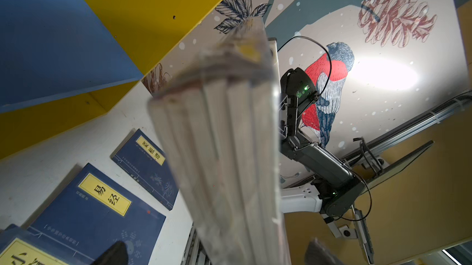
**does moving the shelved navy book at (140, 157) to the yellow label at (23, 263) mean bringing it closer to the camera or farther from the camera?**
closer

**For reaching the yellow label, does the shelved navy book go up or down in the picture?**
down

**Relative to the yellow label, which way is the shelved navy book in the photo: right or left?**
right

